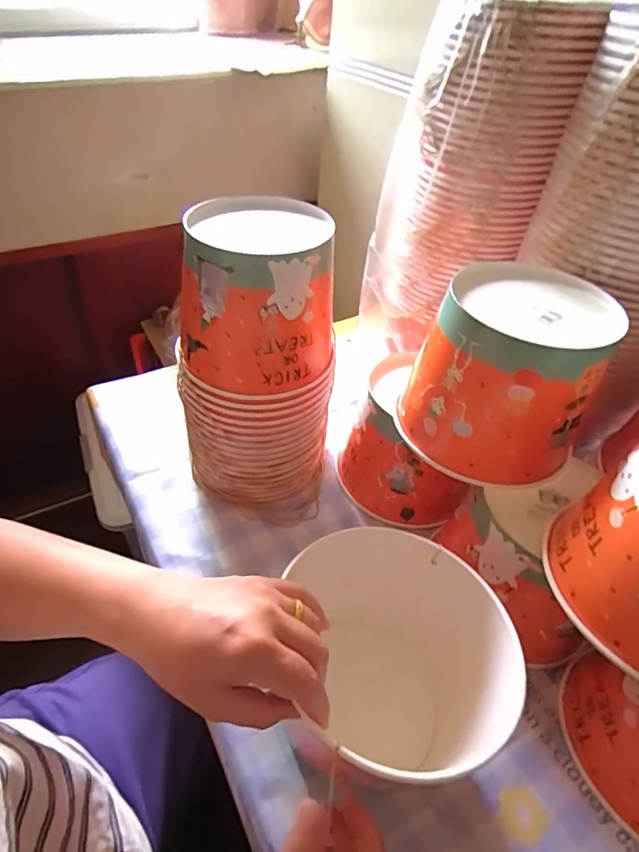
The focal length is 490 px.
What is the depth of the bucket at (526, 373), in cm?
41.9
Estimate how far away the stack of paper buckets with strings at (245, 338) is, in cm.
50.3
